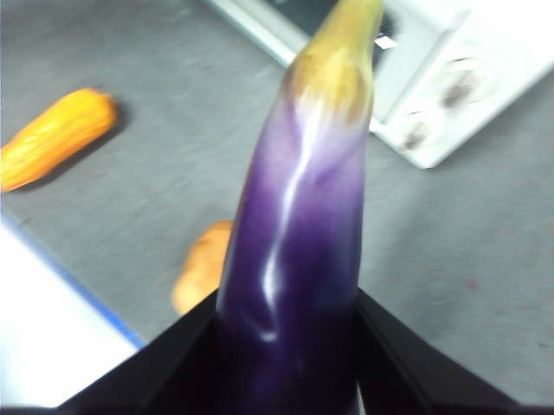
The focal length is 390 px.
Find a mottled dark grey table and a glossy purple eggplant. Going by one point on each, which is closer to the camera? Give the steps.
Mottled dark grey table: pixel (485, 260), depth ≈ 41.4 cm
Glossy purple eggplant: pixel (299, 234), depth ≈ 8.2 cm
Comparison: 8.2 < 41.4
Closer to the camera: glossy purple eggplant
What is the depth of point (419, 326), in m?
0.387
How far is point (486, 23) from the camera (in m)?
0.247
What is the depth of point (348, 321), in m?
0.092
